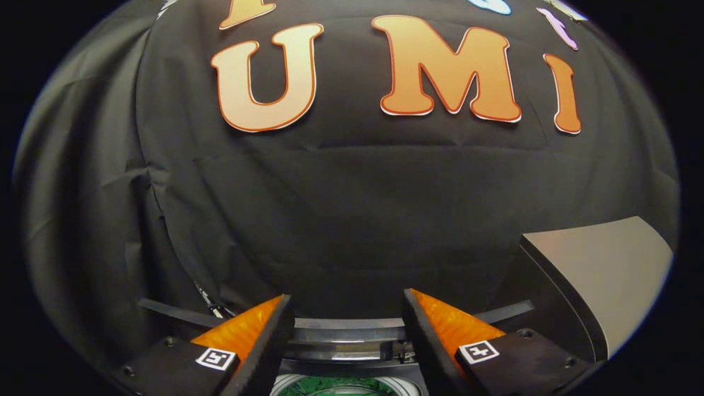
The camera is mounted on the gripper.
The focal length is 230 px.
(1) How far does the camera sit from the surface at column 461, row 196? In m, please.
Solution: about 0.54 meters
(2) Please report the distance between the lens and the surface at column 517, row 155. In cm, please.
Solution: about 48 centimeters
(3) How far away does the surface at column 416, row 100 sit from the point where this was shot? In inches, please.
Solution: about 18 inches
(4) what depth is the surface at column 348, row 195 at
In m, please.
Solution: about 0.56 meters
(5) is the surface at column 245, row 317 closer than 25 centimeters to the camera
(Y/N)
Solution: Y
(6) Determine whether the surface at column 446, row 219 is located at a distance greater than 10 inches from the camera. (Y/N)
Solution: Y
